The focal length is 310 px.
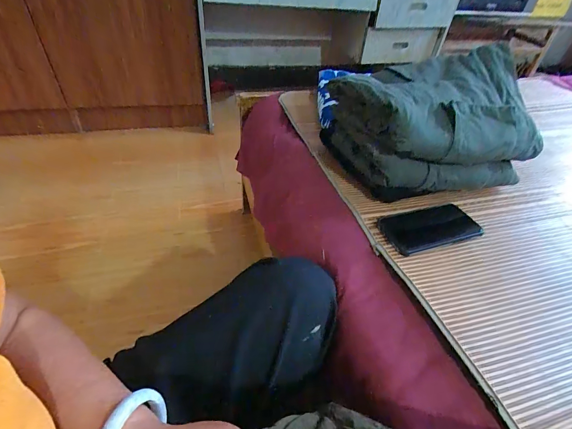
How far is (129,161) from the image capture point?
134.5 centimetres

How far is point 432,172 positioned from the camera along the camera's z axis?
0.49 metres

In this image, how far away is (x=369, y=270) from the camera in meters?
0.44

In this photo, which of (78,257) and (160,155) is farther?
(160,155)

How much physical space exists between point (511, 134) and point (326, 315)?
396mm

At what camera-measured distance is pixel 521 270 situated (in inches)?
18.01

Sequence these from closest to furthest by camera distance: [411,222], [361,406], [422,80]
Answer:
[361,406], [422,80], [411,222]

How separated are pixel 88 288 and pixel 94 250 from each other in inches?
6.29

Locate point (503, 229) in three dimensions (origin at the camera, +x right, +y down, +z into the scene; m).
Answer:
(0.361, 0.026, 0.513)

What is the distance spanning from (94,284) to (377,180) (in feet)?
2.74

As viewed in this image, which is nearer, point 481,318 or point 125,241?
point 481,318

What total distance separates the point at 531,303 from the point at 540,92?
797 mm

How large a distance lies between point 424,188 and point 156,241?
2.766 feet

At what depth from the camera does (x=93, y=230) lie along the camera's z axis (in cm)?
106.6

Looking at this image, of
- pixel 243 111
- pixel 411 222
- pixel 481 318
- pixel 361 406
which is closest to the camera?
pixel 361 406

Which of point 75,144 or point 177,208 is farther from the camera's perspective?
point 75,144

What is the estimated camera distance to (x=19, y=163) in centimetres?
135.8

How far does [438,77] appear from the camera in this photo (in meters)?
0.53

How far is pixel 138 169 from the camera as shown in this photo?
1.33 m

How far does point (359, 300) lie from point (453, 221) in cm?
30.7

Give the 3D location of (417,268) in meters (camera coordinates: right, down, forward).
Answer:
(0.185, 0.076, 0.435)

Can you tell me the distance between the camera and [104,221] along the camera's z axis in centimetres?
110.6

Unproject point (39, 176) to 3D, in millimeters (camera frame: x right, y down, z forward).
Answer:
(-1063, -162, 1331)
